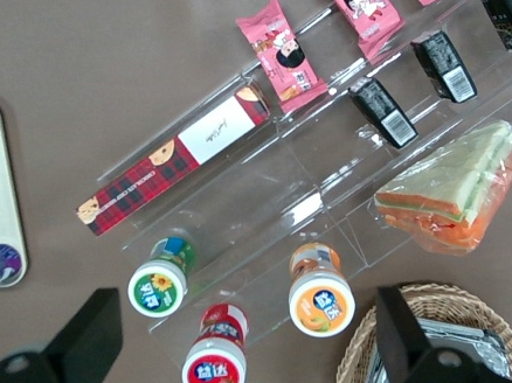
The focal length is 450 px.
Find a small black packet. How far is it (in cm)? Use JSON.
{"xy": [367, 93], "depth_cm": 43.7}
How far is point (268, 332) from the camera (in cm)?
63.2
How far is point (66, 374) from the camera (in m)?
0.106
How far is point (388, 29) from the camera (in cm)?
50.5
